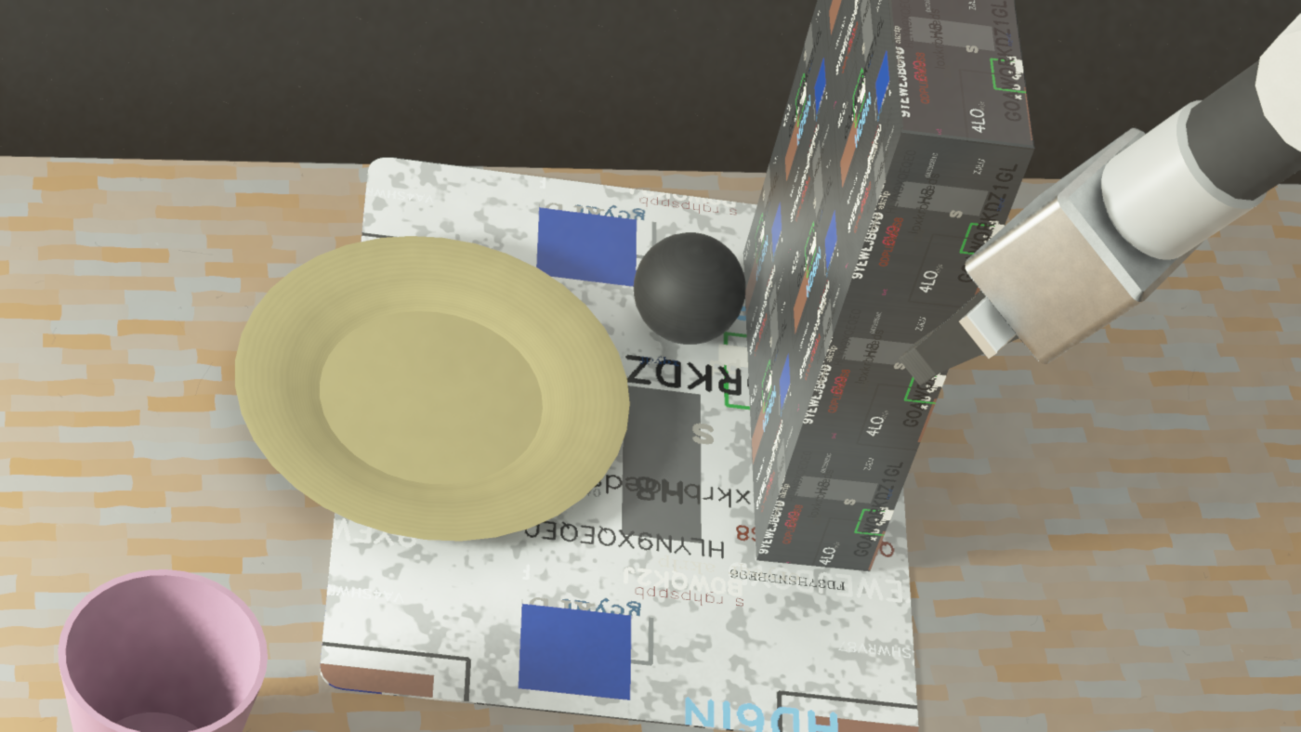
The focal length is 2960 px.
**Question:** Is the plate's width under 0.4 m?
**Answer:** yep

**Question:** How wide must the gripper open to fit around the ball?
**Answer:** 0.06 m

**Question:** Hey, which is nearer the camera, the box or the plate?
**Answer:** the box

